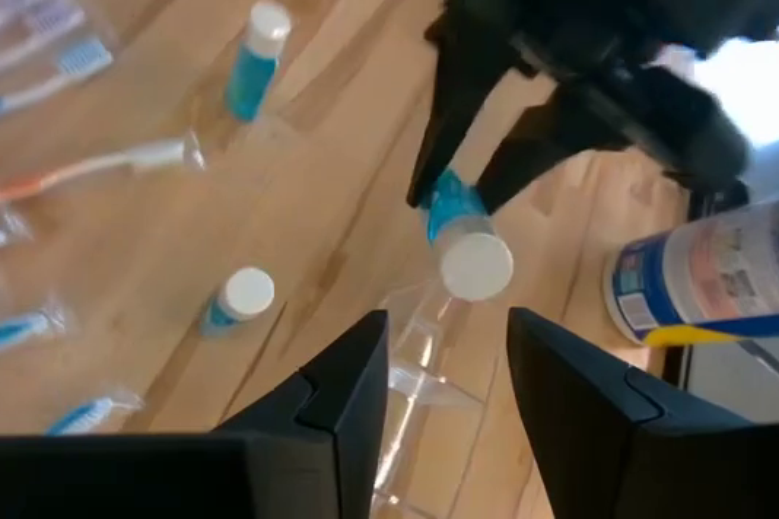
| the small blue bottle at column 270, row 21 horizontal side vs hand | Left |
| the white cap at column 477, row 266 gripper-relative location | Right 1 centimeter, up 0 centimeters, forward 4 centimeters |
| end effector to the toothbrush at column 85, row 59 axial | 22 centimeters |
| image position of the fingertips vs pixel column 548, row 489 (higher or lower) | Higher |
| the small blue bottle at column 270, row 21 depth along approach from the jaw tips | 20 centimeters |
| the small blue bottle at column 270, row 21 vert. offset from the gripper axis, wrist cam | Up 8 centimeters |
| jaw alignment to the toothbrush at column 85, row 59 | Left 21 centimeters, up 7 centimeters |
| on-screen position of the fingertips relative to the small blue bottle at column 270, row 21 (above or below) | Below |
